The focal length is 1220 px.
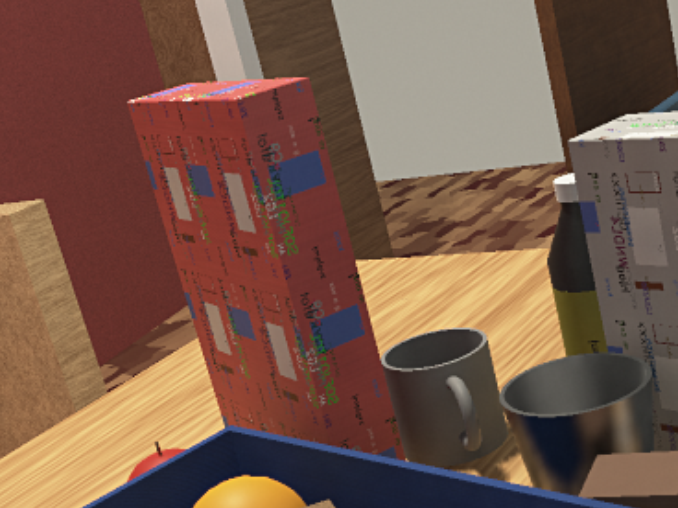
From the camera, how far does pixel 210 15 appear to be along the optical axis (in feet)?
9.271

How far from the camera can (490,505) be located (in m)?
0.656

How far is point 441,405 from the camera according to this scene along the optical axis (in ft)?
2.794

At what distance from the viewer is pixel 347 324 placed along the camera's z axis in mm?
794

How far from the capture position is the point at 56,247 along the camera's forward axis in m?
2.668

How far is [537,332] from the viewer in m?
1.085

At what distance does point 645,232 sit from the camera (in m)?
0.698

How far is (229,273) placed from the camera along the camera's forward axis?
33.34 inches

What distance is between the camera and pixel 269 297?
0.800 metres

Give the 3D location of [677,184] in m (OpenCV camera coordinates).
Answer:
(0.186, -0.038, 0.670)
